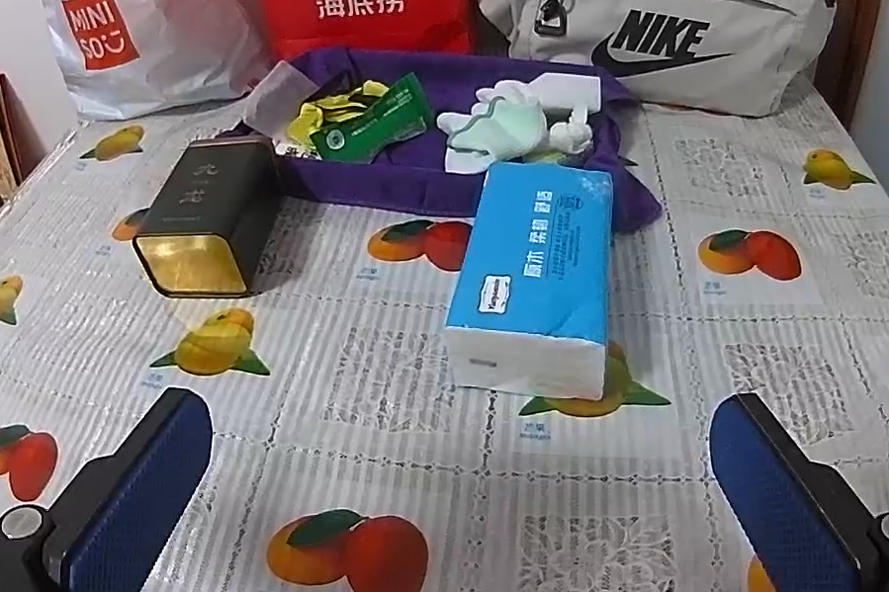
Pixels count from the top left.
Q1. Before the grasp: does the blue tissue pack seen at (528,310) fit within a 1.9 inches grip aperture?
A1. nope

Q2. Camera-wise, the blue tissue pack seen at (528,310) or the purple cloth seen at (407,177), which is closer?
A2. the blue tissue pack

